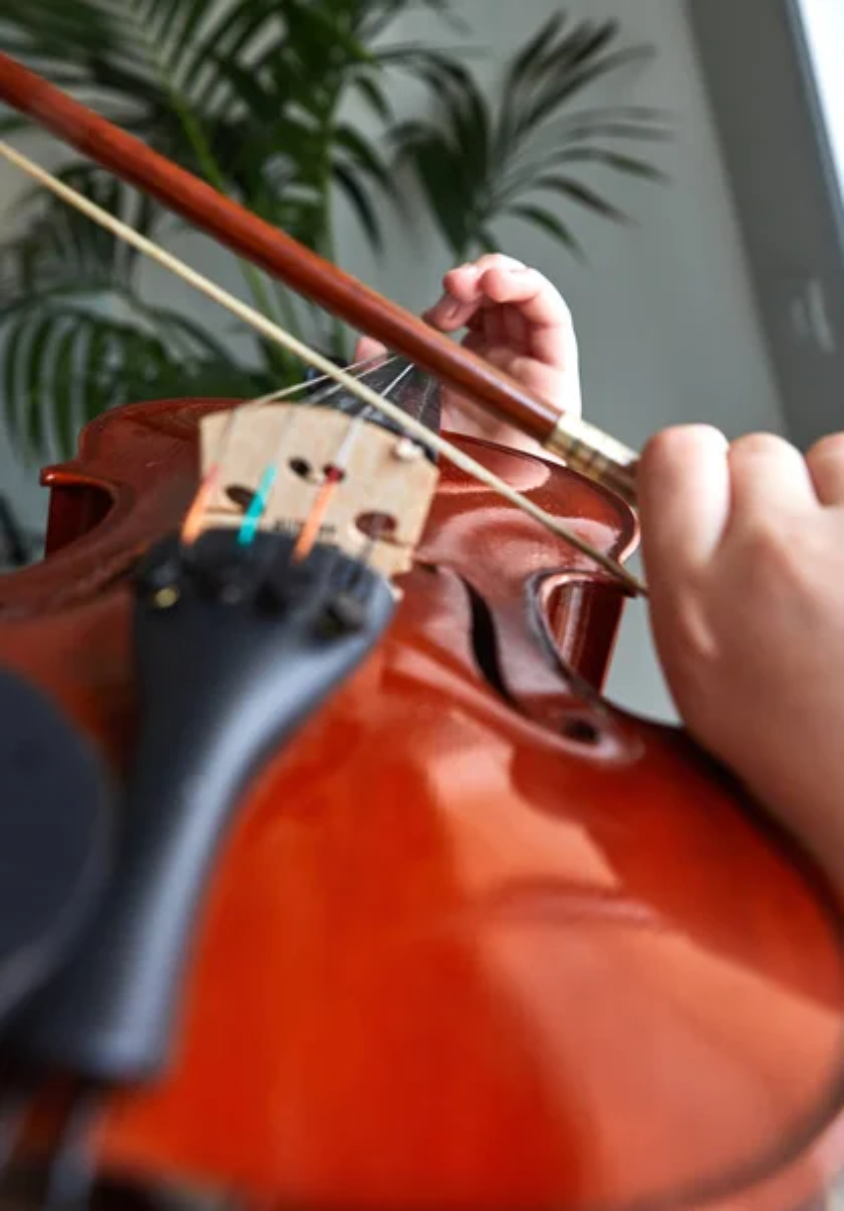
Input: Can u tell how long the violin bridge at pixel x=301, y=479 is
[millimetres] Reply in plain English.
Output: The span of the violin bridge at pixel x=301, y=479 along its longest direction is 40 mm.
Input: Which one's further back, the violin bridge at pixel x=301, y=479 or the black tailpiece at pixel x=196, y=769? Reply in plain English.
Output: Given the violin bridge at pixel x=301, y=479 and the black tailpiece at pixel x=196, y=769, the farther one from the lens is the violin bridge.
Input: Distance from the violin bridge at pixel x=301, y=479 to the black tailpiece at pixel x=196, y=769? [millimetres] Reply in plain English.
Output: The black tailpiece at pixel x=196, y=769 and the violin bridge at pixel x=301, y=479 sit about 81 mm from each other.
